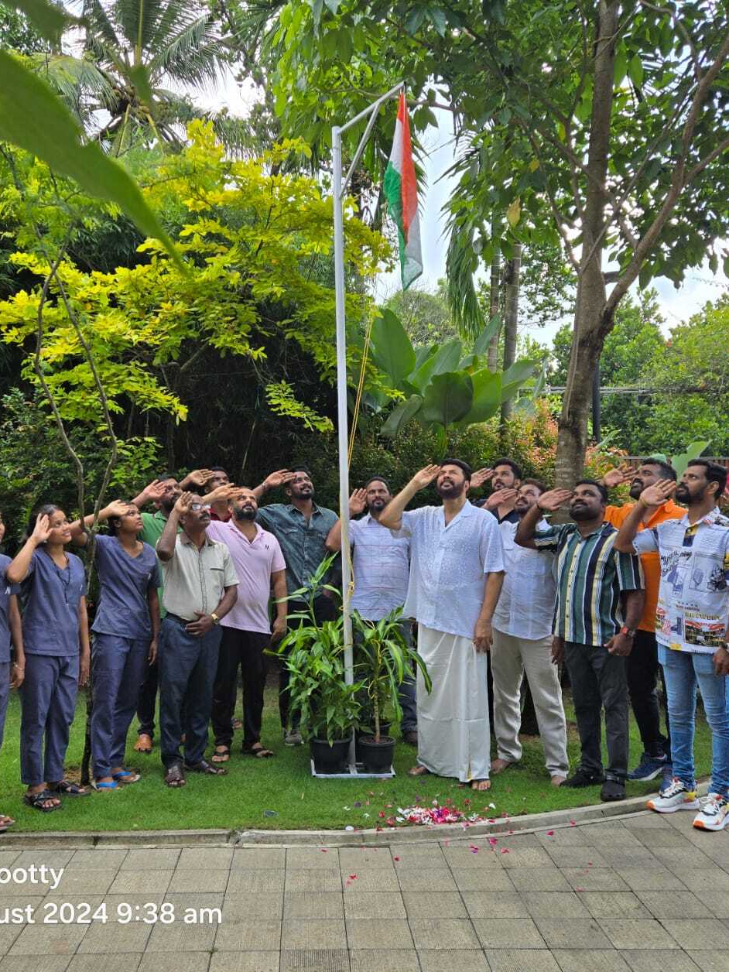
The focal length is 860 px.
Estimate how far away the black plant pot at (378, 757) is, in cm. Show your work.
Opposite edges: (372, 736), (372, 774)
True size ≈ 23.6 cm
Size in pixels = 774 - 736 = 38 px
Depth = focal length · true size / size in pixels = 860 · 23.6 / 38 = 534.1 cm
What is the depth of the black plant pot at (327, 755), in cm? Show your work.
Opposite edges: (310, 757), (348, 757)
True size ≈ 23.6 cm
Size in pixels = 348 - 310 = 38 px
Depth = focal length · true size / size in pixels = 860 · 23.6 / 38 = 534.1 cm
